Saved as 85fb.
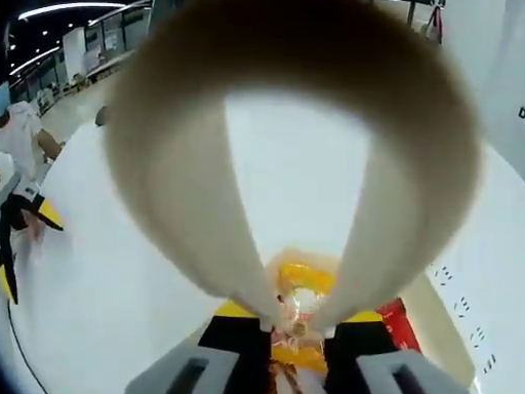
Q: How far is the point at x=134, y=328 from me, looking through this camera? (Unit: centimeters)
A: roughly 13.2 cm
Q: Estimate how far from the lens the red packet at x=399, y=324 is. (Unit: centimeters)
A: roughly 11.1 cm
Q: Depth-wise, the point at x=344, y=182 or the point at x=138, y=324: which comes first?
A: the point at x=138, y=324
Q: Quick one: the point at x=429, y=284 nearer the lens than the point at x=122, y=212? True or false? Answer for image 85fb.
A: true
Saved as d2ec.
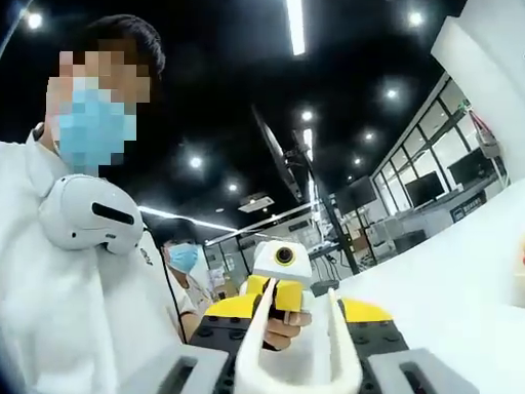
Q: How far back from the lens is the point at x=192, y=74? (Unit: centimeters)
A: roughly 202.6 cm
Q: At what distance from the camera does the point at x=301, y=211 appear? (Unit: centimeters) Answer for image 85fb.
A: roughly 21.4 cm
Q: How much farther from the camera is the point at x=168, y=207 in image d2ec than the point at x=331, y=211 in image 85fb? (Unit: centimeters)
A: 433.3 cm
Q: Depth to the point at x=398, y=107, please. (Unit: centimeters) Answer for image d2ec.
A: roughly 316.8 cm
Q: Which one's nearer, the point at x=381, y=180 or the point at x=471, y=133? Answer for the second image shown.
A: the point at x=471, y=133
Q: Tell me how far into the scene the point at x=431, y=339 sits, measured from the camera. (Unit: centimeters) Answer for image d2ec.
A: roughly 13.7 cm
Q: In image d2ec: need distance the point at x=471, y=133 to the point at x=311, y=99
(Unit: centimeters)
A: roughly 279.9 cm
